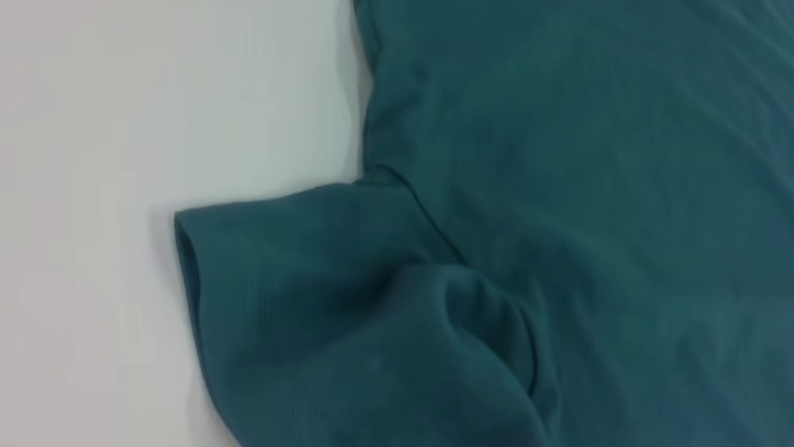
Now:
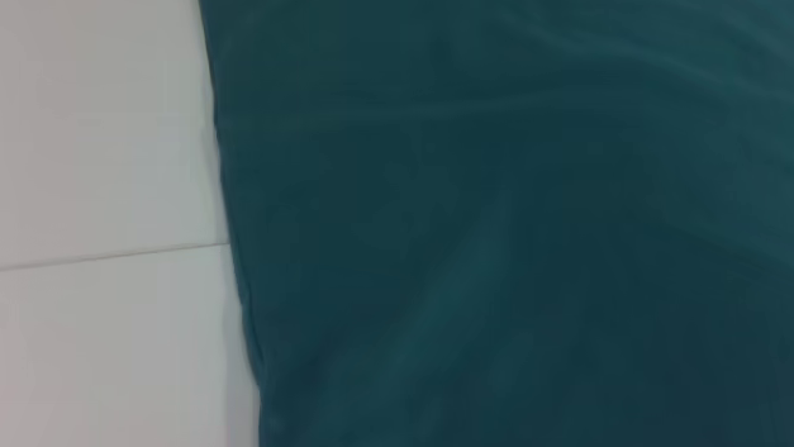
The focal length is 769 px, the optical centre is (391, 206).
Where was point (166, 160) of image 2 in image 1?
out of view
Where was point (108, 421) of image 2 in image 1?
[228, 35]
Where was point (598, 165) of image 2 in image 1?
[627, 21]
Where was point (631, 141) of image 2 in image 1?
[653, 15]
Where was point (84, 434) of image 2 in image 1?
[207, 37]
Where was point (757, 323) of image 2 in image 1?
[720, 172]
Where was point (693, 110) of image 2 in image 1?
[699, 14]
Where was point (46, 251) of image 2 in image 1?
out of view
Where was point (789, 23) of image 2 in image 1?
out of view
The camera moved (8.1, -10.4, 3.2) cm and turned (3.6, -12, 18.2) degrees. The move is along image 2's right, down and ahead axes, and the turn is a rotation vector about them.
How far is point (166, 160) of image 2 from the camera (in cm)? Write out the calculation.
Same point in image 1: out of view, so can't triangulate
Depth ≈ 33.4 cm
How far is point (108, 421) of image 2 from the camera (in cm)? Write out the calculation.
Same point in image 1: (228, 35)
Lens distortion: small
Without the rotation = (228, 35) rotated by (-3.6, 12, -18.2) degrees = (354, 121)
Parallax in y = 121 - 421 = -300 px
Pixels from centre = 121 - 206 = -85 px
Depth = (focal length * move down - pixels from centre * move ahead) / parallax = (769 * (-10.4) - (-85) * 3.2) / (-300) = (-7997.6 - (-272)) / (-300) = -7725.6 / (-300) = 25.8 cm
